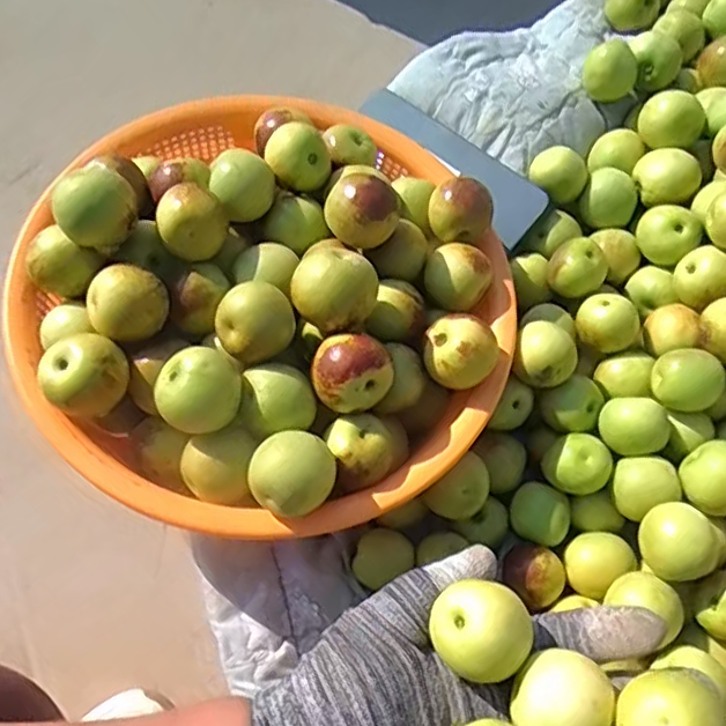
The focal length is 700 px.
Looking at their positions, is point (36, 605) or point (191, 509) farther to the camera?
point (36, 605)

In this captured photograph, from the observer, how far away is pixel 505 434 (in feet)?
1.35

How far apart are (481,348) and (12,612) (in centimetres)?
68.5

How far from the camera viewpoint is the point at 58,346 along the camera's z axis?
0.32 meters

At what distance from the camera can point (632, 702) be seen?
0.827 ft

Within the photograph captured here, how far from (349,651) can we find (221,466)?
0.337 feet

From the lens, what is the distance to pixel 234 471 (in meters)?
0.33

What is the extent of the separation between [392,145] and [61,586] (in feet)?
2.10

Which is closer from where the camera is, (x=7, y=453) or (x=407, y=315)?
(x=407, y=315)

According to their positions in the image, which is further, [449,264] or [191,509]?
[449,264]

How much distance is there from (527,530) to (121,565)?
1.883 feet

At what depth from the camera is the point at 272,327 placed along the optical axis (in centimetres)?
32.9

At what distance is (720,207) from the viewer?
0.39 m

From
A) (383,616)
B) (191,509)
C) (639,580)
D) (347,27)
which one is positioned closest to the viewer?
(383,616)

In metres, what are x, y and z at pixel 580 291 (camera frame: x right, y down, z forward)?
(0.132, -0.043, 0.424)

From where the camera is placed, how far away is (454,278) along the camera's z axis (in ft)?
1.24

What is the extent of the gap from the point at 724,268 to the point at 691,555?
16.0 cm

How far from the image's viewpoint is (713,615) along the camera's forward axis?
351 mm

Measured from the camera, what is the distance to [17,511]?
2.681 feet

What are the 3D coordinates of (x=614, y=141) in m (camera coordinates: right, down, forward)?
(0.168, -0.148, 0.467)

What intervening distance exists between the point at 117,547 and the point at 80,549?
0.04 meters

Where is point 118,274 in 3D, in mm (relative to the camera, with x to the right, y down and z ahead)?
(-116, -42, 332)

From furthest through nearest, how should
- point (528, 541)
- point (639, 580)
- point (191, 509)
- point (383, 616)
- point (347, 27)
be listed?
point (347, 27), point (528, 541), point (639, 580), point (191, 509), point (383, 616)
